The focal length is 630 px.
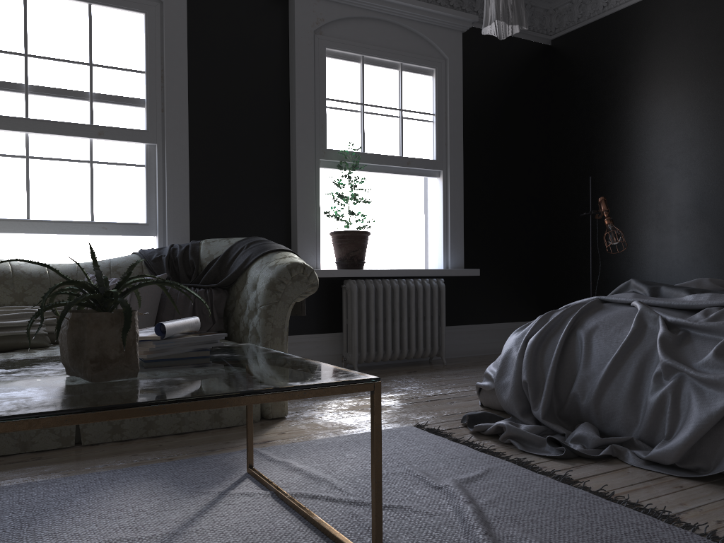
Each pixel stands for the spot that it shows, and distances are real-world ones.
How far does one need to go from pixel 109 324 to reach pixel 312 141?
405cm

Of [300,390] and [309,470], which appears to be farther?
[309,470]

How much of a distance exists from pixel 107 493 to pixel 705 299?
3.00m

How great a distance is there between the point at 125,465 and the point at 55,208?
2541 mm

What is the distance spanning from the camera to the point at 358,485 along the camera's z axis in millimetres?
2534

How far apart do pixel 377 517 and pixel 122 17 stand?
4472 mm

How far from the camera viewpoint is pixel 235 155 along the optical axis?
17.5 feet

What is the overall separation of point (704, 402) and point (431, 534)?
4.55ft

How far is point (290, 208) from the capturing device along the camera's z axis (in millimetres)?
5584

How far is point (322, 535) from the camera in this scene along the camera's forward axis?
2047mm

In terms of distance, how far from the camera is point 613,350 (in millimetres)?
3176

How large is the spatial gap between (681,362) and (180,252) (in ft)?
10.4

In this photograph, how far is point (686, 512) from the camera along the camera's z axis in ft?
7.33

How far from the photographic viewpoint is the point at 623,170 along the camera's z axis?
6338 mm

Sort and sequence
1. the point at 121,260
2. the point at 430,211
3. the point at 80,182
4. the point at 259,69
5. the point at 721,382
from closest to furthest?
the point at 721,382 < the point at 121,260 < the point at 80,182 < the point at 259,69 < the point at 430,211

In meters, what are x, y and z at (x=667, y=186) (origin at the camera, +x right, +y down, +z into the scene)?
(2.88, -0.92, 5.93)

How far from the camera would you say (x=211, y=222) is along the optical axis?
5.23 metres

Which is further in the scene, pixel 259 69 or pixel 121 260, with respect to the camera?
pixel 259 69

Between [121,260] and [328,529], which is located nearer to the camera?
[328,529]

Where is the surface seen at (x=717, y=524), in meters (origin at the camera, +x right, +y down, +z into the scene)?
(1.20, 0.81, 2.12)

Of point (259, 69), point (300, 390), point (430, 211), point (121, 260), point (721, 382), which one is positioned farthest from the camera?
point (430, 211)

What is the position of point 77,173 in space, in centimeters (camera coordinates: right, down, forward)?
(-213, -83, 470)

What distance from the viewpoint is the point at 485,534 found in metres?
1.97
